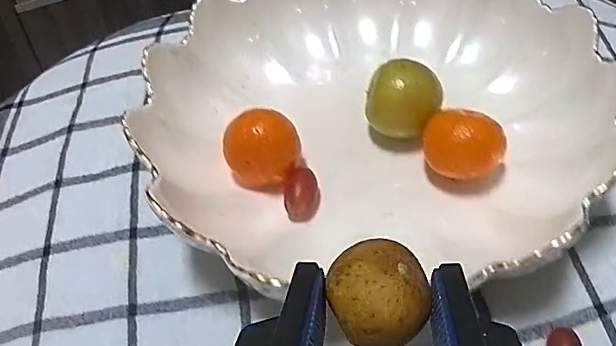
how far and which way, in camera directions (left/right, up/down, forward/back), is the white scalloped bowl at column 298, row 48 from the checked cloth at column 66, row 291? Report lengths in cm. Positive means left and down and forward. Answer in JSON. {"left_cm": -11.9, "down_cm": -15.2, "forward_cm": 11.7}
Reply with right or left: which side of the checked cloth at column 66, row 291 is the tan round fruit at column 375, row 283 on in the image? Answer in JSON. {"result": "right"}
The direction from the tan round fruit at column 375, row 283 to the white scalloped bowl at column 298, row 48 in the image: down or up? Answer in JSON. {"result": "up"}
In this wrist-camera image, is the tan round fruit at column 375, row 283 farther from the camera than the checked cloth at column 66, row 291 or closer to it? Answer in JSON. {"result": "closer"}
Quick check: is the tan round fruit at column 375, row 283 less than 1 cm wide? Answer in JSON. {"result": false}
